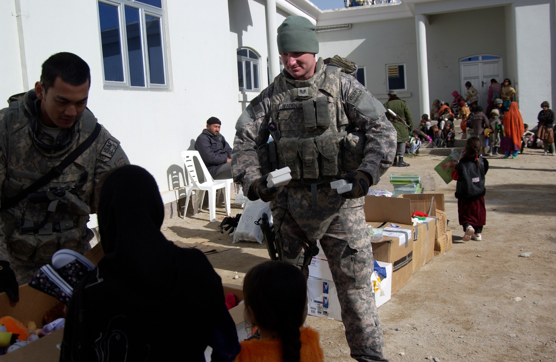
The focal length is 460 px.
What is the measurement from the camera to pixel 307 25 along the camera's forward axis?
271 cm

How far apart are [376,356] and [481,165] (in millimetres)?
3615

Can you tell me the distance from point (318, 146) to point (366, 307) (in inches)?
38.1

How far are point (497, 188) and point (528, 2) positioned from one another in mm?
9720

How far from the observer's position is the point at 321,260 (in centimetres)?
363

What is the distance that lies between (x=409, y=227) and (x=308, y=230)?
2.08 m

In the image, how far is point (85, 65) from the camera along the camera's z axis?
2.23 m

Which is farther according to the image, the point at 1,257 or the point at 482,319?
the point at 482,319

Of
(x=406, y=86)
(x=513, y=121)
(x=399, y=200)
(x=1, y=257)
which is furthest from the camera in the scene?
(x=406, y=86)

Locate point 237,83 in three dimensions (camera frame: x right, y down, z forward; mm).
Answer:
(-906, -2207, 10422)

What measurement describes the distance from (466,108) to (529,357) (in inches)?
617

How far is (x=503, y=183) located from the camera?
9.59m

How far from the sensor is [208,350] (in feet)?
6.43

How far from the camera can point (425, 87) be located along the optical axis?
17.1m

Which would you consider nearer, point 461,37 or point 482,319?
point 482,319

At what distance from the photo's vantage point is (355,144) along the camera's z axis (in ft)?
8.91

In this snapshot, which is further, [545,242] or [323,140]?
[545,242]

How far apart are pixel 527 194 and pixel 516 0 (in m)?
10.3

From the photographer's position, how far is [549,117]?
13.2 metres

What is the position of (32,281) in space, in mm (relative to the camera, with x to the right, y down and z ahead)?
(-839, 345, 1578)

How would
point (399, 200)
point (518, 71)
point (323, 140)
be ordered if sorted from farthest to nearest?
1. point (518, 71)
2. point (399, 200)
3. point (323, 140)

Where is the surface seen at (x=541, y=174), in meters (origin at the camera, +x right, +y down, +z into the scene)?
(5.92, -0.14, 10.37)

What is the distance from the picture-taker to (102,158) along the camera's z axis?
2396mm
